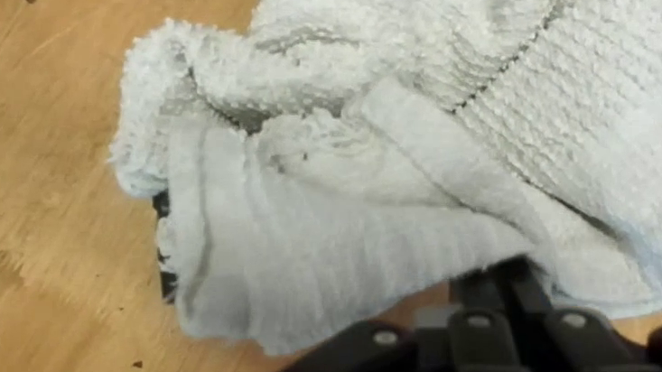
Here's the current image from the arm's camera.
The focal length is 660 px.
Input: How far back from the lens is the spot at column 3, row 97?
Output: 34.6 centimetres.
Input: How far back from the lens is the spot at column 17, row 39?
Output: 35.1 centimetres.
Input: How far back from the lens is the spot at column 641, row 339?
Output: 33.0 centimetres.
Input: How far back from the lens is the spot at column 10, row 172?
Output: 33.9 centimetres.
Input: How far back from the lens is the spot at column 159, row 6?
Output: 35.6 centimetres.
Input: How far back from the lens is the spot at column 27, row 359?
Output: 32.4 centimetres.
